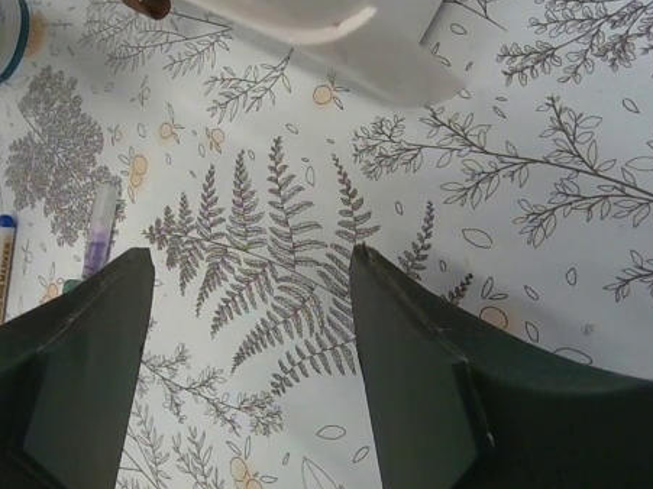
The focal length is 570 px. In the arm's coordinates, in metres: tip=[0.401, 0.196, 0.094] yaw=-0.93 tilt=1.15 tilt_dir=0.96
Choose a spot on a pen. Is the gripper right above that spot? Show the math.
Pen: at (5, 227)
Going straight down, the gripper lands at: (373, 267)
Gap right in the image ≈ -0.234 m
Gap up in the image ≈ 0.027 m
Image right, in the arm's axes = (cos(yaw), sin(yaw)) = (cos(-0.93), sin(-0.93)) = (0.598, -0.802)
Image up, in the arm's axes = (-sin(yaw), cos(yaw)) = (0.802, 0.598)
Move = gap right × image right + gap up × image up = -0.234 × (0.598, -0.802) + 0.027 × (0.802, 0.598) = (-0.118, 0.204) m
New position = tip + move = (0.401, 0.196) + (-0.118, 0.204) = (0.283, 0.400) m
Length of the move = √((-0.118)² + 0.204²) = 0.236 m
Lined up (within 0.02 m)? 0.236 ≥ 0.02, so no
